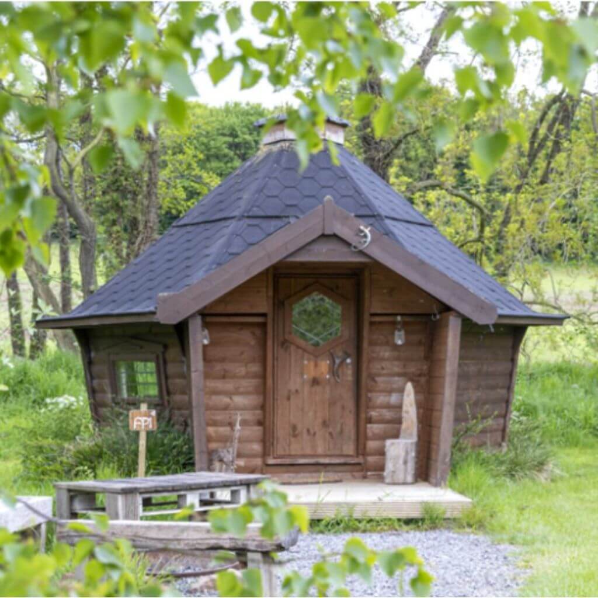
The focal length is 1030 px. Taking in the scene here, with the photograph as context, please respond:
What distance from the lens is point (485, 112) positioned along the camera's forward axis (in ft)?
7.67

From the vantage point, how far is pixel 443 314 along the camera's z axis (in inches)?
407

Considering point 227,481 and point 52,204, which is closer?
point 52,204

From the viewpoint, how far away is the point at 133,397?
1155cm

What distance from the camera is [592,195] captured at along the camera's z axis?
17609 mm

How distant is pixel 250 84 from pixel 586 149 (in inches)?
676

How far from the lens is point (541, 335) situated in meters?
18.7

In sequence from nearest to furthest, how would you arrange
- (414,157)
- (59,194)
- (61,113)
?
(61,113) → (59,194) → (414,157)

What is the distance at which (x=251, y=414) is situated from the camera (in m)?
10.5

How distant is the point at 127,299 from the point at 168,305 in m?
1.86

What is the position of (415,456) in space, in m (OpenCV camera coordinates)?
(1.17, 1.58, 10.36)

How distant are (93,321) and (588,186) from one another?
1005 centimetres

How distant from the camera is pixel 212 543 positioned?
608 cm

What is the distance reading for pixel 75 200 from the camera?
18375 mm

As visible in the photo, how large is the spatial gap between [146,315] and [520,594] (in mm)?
4855

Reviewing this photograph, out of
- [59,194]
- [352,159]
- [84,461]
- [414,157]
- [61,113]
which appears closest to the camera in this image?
[61,113]

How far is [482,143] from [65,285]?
22.4m

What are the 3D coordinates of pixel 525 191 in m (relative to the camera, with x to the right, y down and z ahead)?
(4.36, -2.06, 19.81)

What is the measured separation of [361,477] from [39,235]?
8.72 metres

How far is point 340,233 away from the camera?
9.48 metres

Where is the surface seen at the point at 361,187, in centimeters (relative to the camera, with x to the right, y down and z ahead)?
(70, -125, 1154)

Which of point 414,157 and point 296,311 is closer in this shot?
point 296,311

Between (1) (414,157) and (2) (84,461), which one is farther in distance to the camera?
(1) (414,157)
